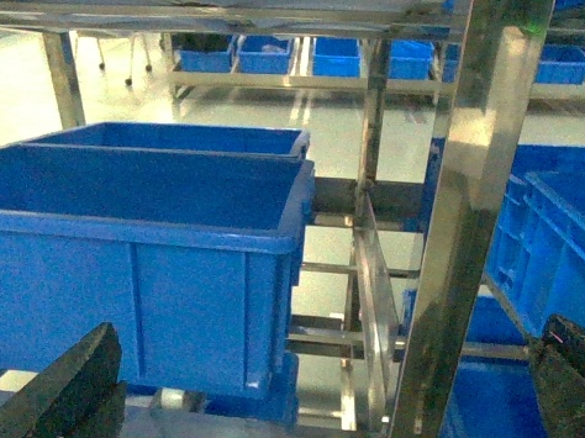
Operator: How far the fingers are from the blue tray near (21, 247)?
Robot: 16.6 in
